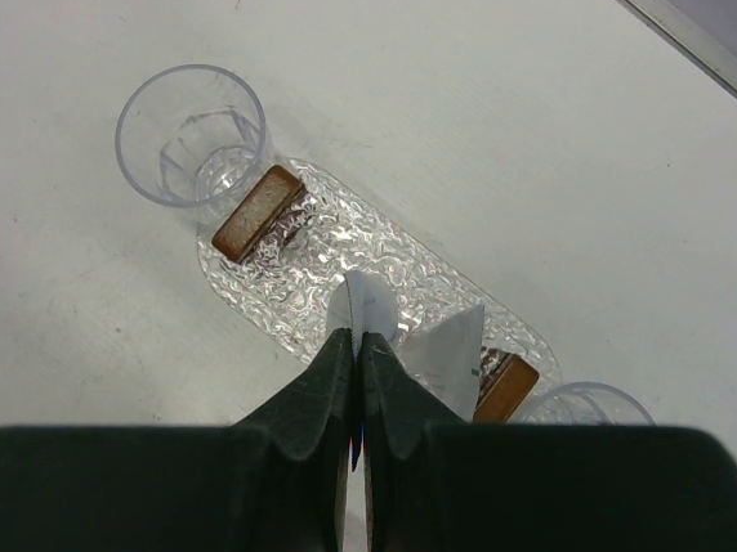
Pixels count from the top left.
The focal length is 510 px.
Input: How far back from the lens is pixel column 709, row 108 in metres? Number only.
Output: 0.379
Input: At what distance from the camera does pixel column 334, row 88 appear in metres? Number only.
Output: 0.375
Input: Determine whether pixel column 266, row 7 is positioned farther from the camera than pixel column 142, row 103.
Output: Yes
Input: Please compute the straight-line distance between pixel column 266, row 7 and pixel column 334, row 88. Measure in metres. Number only.
Output: 0.082
Input: depth from camera for pixel column 643, row 251
Measure in metres. Number only.
Output: 0.369
Input: Tell me the distance between pixel column 142, row 103 and pixel column 598, row 389. Measure in metres. Number only.
Output: 0.349
Input: What's the z-distance of pixel column 598, row 389 from the camera in metres? Number only.
Output: 0.359
